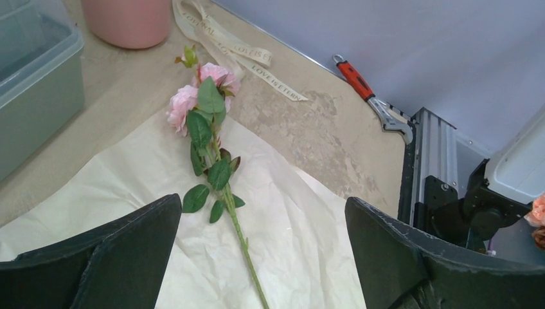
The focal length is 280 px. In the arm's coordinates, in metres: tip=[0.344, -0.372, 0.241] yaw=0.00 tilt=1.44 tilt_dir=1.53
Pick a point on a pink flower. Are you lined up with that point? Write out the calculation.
Pink flower: at (205, 96)
Where the gripper would land, going straight down: (209, 277)
Gap right in the picture ≈ -0.042 m
Gap up in the picture ≈ 0.210 m
Picture right, in the arm's axes = (cos(yaw), sin(yaw)) = (cos(0.00), sin(0.00)) = (1.000, 0.000)
Picture up, in the arm's axes = (-sin(yaw), cos(yaw)) = (0.000, 1.000)
Move = gap right · picture right + gap up · picture up = -0.042 · (1.000, 0.000) + 0.210 · (0.000, 1.000) = (-0.042, 0.210) m
New position = tip + move = (0.344, -0.372) + (-0.042, 0.210) = (0.302, -0.162) m
Distance to move = √((-0.042)² + 0.210²) = 0.214 m
Lined up (within 0.02 m)? 0.214 ≥ 0.02, so no
